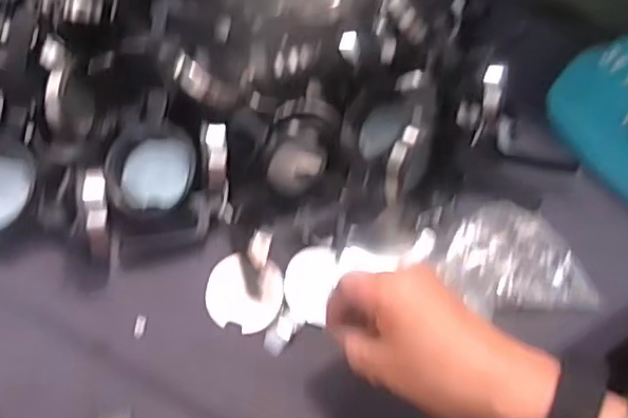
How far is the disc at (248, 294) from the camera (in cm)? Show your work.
Edge pixels: (242, 257), (243, 335)
Real size ≈ 5.8 cm
Apparent size = √((243 - 242)² + (335 - 257)²) = 78 px
Focal length ≈ 640 px
Depth = focal length · real size / apparent size = 640 · 5.8 / 78 = 47.6 cm
